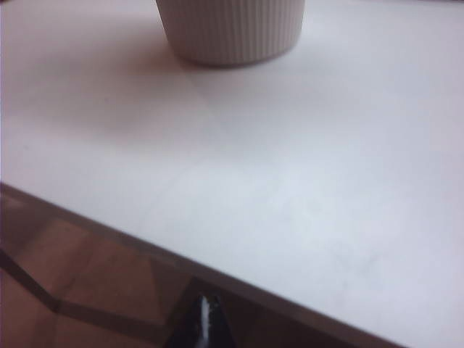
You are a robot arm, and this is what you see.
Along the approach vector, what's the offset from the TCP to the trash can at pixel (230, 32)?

About 35 cm, forward only.

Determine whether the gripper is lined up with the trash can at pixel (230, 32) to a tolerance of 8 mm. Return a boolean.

False

